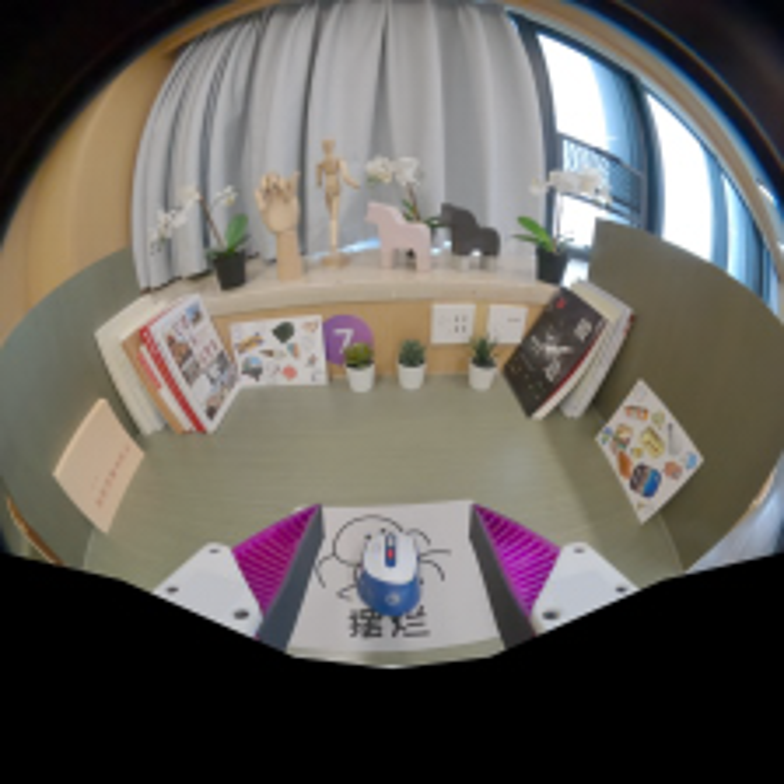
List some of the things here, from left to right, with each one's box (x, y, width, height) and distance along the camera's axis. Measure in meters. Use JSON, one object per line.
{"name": "red and white book", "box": [144, 294, 94, 140], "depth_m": 0.471}
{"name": "white potted orchid", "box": [150, 186, 98, 104], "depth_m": 0.561}
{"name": "white paper with drawing", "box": [231, 315, 98, 70], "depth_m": 0.619}
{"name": "wooden mannequin figure", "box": [256, 172, 45, 108], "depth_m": 0.507}
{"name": "white paper with drawing", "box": [290, 500, 210, 154], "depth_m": 0.279}
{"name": "wooden mannequin figure", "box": [315, 140, 45, 126], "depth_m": 0.555}
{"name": "small potted succulent", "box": [343, 343, 31, 49], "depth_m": 0.609}
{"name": "blue and white computer mouse", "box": [357, 532, 63, 84], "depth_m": 0.292}
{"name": "white potted orchid", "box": [364, 158, 77, 73], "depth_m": 0.570}
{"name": "pink horse figurine", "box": [368, 203, 62, 67], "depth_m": 0.582}
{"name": "small potted succulent", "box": [399, 340, 28, 48], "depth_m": 0.607}
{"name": "black horse figurine", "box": [441, 203, 59, 53], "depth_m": 0.585}
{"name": "small potted succulent", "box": [469, 336, 28, 56], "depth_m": 0.598}
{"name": "black book", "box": [504, 287, 102, 133], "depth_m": 0.518}
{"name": "white potted orchid", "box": [514, 168, 98, 116], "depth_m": 0.559}

